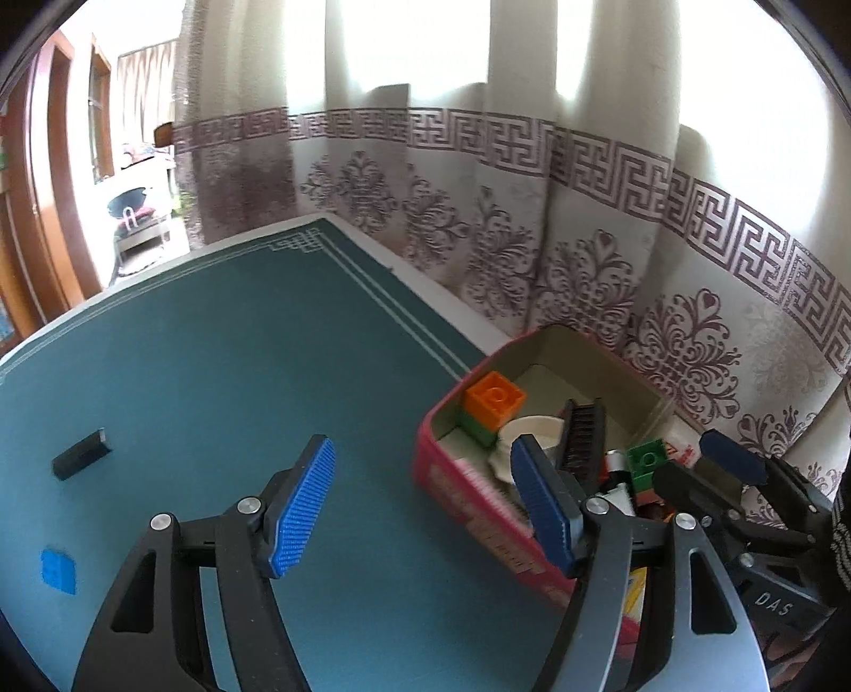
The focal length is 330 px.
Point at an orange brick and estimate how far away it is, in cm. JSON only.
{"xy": [492, 397], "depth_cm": 23.0}
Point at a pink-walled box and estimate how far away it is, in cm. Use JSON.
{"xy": [468, 506], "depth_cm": 17.2}
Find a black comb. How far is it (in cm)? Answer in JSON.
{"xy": [583, 437], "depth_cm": 17.5}
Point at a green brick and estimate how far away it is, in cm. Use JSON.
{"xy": [647, 461], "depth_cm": 19.4}
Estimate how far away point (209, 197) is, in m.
0.412
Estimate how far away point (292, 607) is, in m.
0.142
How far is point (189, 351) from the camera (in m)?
0.278
